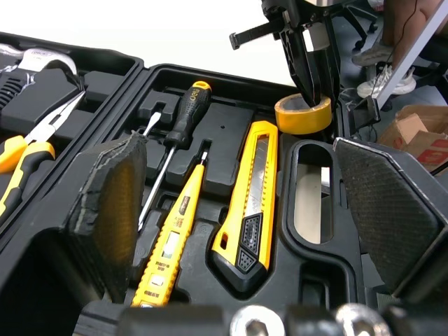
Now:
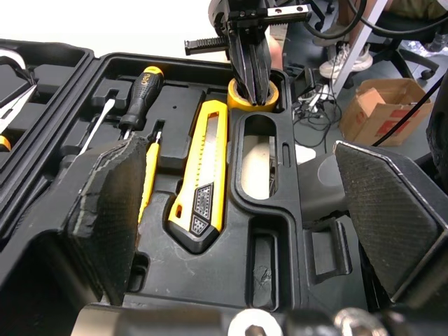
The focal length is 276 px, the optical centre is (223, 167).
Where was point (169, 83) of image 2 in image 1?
[217, 100]
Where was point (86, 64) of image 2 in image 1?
[135, 74]
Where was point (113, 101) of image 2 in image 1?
[159, 114]
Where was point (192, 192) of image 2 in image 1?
[239, 222]
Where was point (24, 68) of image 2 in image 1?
[75, 73]
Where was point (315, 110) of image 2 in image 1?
hidden
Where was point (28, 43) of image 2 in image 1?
[80, 48]
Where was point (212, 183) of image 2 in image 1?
[261, 213]
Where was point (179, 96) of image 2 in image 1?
[227, 116]
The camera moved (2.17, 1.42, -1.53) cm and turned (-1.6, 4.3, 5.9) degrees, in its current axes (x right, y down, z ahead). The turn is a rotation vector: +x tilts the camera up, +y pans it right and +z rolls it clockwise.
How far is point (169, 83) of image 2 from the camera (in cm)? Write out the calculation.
Match in image 1: (217, 100)
Lens distortion: small
With the camera's turn undone = (217, 100) rotated by (1.6, -4.3, -5.9) degrees = (189, 93)
Shift in x = 189 - 169 = 20 px
Pixels from centre = 189 - 223 = -34 px
Depth = (focal length * move right - pixels from centre * move ahead) / shift = (276 * 2.17 - (-34) * (-1.53)) / 20 = (598.92 - 52.02) / 20 = 546.9 / 20 = 27.3 cm
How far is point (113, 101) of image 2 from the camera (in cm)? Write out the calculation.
Match in image 1: (159, 114)
Lens distortion: small
With the camera's turn undone = (159, 114) rotated by (1.6, -4.3, -5.9) degrees = (131, 113)
Shift in x = 131 - 113 = 18 px
Pixels from centre = 131 - 223 = -92 px
Depth = (focal length * move right - pixels from centre * move ahead) / shift = (276 * 2.17 - (-92) * (-1.53)) / 18 = (598.92 - 140.76) / 18 = 458.16 / 18 = 25.5 cm
